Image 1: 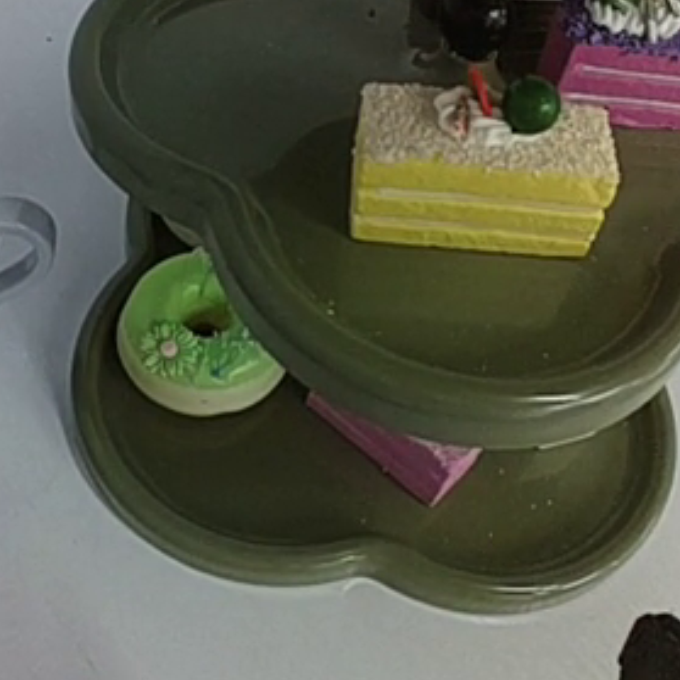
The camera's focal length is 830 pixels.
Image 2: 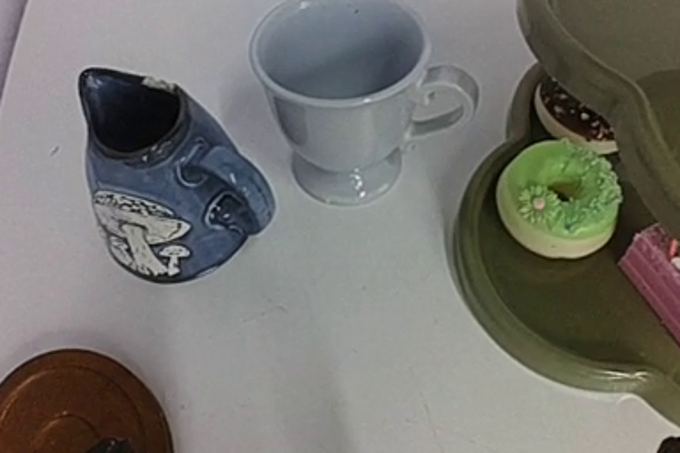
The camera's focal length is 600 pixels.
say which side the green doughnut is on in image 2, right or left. Right
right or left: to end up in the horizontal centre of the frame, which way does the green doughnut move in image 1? Right
